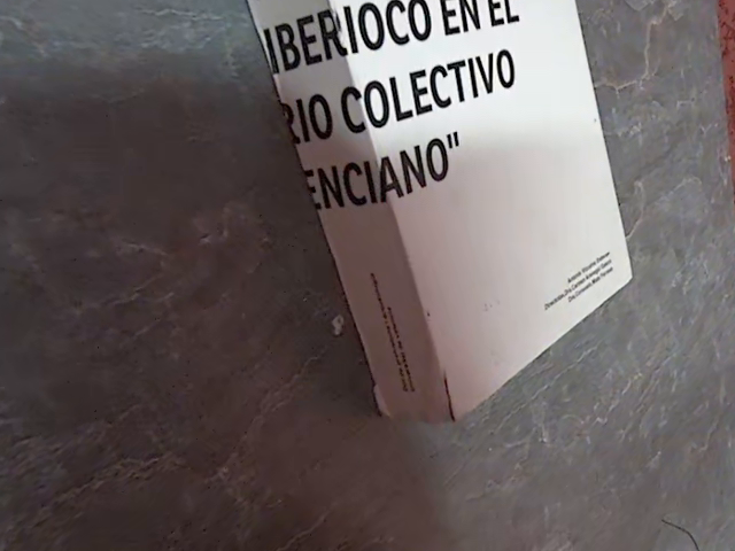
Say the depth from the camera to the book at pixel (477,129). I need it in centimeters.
33 centimeters
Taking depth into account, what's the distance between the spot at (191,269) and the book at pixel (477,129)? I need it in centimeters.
12 centimeters
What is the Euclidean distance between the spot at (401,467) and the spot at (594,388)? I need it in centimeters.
17 centimeters
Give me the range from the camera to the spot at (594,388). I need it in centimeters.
46 centimeters
